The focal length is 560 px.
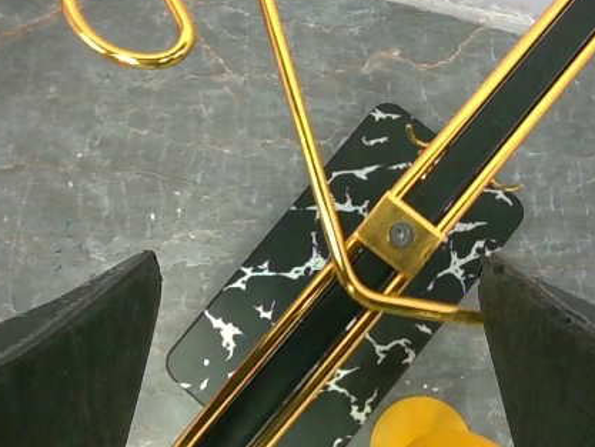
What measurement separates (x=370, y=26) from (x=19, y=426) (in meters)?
0.427

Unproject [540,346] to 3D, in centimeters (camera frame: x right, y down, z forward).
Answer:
(4.7, 2.4, 10.7)

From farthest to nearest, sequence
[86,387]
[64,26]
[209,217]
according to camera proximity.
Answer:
[64,26] → [209,217] → [86,387]

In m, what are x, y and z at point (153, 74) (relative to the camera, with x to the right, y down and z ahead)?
(-0.118, -0.122, 0.458)

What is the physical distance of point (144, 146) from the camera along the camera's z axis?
451mm

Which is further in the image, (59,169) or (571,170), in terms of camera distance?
(59,169)

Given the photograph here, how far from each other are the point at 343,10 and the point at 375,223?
35.3 cm

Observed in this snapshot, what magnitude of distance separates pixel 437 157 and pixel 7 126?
1.371 ft

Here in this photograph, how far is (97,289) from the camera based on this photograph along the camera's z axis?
118 millimetres

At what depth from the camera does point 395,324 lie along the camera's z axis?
39.9cm

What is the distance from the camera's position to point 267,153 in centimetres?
44.3

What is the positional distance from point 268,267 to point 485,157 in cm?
27.4

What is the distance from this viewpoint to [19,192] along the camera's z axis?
453 millimetres

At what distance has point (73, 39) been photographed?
46.7cm

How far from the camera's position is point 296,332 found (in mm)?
147

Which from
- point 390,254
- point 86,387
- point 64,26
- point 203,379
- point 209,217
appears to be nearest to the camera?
point 86,387

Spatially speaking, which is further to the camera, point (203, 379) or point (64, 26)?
point (64, 26)

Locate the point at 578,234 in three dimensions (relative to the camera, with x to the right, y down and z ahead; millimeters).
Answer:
(216, 9, 417)

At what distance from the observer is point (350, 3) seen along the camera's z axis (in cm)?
45.5

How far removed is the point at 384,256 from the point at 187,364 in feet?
0.965

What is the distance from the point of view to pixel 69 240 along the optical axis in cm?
44.5

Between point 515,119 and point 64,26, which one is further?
point 64,26

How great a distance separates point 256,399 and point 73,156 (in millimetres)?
366
